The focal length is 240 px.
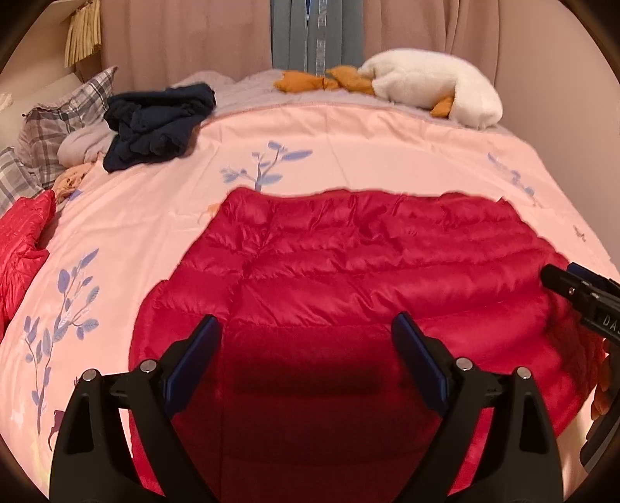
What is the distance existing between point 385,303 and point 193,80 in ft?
4.243

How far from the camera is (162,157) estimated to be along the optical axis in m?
0.441

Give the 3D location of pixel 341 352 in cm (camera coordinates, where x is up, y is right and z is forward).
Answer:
(-4.8, 1.6, 10.6)

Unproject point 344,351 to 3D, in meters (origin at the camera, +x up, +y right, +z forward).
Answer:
(-0.047, 0.017, 0.106)

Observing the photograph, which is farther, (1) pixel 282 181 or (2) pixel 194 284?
(1) pixel 282 181

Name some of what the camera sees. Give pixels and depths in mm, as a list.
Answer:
- white plush goose [430,85]: 514 mm
- red quilted puffer jacket [349,263]: 139 mm
- dark navy garment [155,120]: 399 mm
- pink bedspread [349,132]: 493 mm

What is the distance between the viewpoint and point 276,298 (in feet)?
0.428

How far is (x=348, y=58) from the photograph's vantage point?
924 millimetres

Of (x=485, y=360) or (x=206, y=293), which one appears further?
(x=206, y=293)

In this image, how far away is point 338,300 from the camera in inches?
4.80

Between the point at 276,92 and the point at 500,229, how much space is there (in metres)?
0.781

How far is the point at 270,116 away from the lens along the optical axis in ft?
1.562

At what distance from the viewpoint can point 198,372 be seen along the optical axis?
3.29 inches

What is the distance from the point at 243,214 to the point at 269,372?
0.144 m

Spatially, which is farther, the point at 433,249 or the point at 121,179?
the point at 121,179

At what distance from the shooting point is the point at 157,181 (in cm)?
38.7

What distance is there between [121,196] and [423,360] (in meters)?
0.518

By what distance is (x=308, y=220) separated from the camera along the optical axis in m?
0.196
